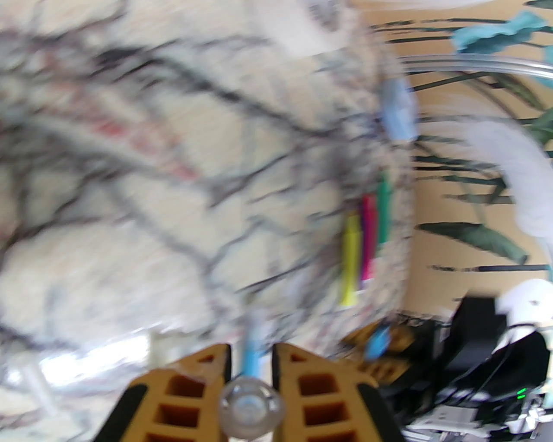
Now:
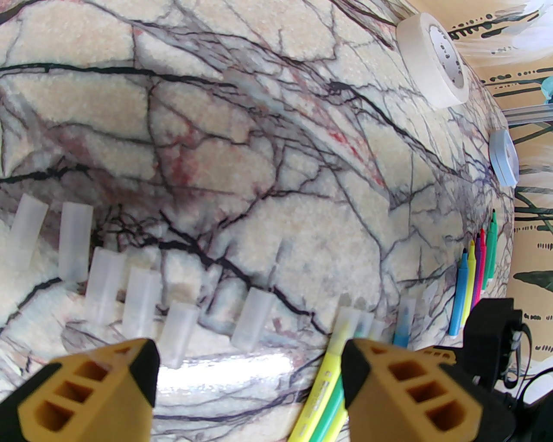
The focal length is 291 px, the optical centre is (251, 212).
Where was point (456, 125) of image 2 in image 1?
[325, 77]
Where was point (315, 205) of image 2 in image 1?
[81, 234]
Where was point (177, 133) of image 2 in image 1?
out of view
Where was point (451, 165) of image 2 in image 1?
[315, 126]
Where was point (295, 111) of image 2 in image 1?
[41, 112]
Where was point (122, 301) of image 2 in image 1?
out of view
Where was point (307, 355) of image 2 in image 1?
hidden
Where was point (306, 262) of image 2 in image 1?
[89, 305]
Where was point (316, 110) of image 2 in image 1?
[74, 99]
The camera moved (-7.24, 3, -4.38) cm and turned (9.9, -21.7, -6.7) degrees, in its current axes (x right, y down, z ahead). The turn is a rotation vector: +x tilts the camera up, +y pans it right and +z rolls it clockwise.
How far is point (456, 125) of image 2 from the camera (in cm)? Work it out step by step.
Same point in image 1: (325, 77)
Lens distortion: too large to triangulate
Depth by eye: about 28.5 cm
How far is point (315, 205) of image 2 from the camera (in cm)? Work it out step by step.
Same point in image 1: (81, 234)
Lens distortion: too large to triangulate
Depth by eye: about 17.9 cm
